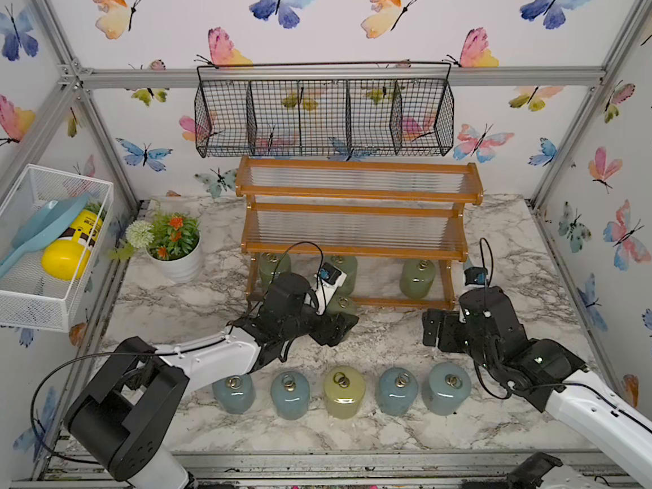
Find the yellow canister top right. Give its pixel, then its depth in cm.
(345, 389), 80.5 cm
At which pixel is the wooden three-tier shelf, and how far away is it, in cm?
(393, 233), 116.5 cm
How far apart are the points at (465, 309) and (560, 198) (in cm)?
78.8
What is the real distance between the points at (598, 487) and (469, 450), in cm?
26.5
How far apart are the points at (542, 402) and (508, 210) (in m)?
0.791
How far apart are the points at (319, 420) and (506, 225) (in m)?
0.744
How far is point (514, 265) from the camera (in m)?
1.098
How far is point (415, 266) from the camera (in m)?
0.968
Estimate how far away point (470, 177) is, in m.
0.884
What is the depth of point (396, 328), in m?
0.986
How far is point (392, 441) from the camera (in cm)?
83.2
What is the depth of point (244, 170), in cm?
89.2
